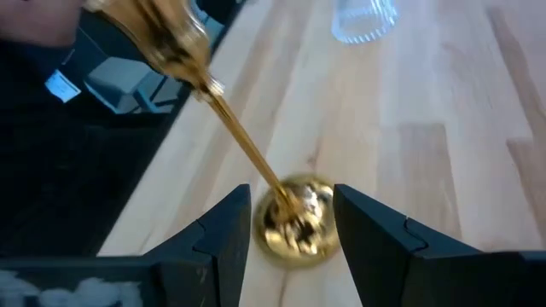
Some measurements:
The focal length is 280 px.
Of the surface at (x=251, y=91) and the surface at (x=322, y=279), the one in front from the camera's view is the surface at (x=322, y=279).
In camera coordinates, the surface at (x=308, y=159) has a depth of 21.5cm.
Measured from the camera, the closer of the surface at (x=432, y=211) and the surface at (x=219, y=104) is the surface at (x=219, y=104).
The camera's distance to the surface at (x=216, y=209) comes out to 8.1cm.
A string stretched from the surface at (x=251, y=91) to the surface at (x=219, y=104) would measure 20.8cm.
